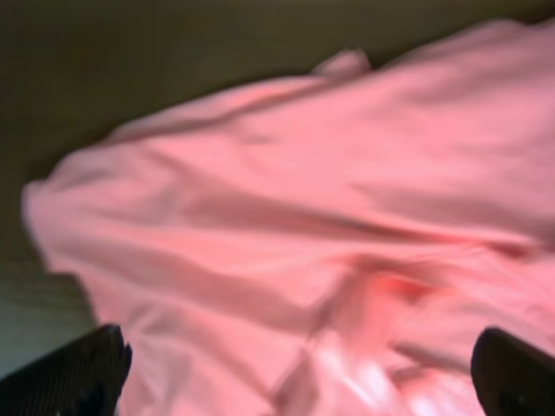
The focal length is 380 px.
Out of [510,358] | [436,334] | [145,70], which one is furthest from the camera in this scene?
[145,70]

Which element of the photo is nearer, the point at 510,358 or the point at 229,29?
the point at 510,358

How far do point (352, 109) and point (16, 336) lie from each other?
0.340m

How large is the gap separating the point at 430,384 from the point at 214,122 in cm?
28.8

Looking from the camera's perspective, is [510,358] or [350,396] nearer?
[510,358]

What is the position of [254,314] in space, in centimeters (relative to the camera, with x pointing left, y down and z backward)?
(1.9, 8.9, -31.7)

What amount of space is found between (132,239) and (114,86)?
0.133 meters

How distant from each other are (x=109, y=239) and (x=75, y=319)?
7.5 cm

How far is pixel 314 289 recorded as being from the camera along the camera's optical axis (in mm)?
316

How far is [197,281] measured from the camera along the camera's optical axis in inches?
12.59

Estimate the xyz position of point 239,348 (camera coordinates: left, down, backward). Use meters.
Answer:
(0.031, 0.117, -0.316)

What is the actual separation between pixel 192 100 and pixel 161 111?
29 millimetres

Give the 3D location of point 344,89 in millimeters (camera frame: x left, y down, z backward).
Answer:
(-58, -102, -322)

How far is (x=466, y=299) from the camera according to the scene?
31.1 cm

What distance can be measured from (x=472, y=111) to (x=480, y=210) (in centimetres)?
8.6

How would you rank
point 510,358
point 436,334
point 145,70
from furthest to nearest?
point 145,70, point 436,334, point 510,358

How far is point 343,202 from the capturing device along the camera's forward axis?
0.319 metres

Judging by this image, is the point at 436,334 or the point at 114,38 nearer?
the point at 436,334

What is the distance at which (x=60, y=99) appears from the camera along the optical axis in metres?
0.332

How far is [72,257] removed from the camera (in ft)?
1.031

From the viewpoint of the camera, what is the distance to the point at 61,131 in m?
0.330

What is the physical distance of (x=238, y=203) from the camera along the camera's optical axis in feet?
1.057

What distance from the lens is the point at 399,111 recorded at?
0.319 meters
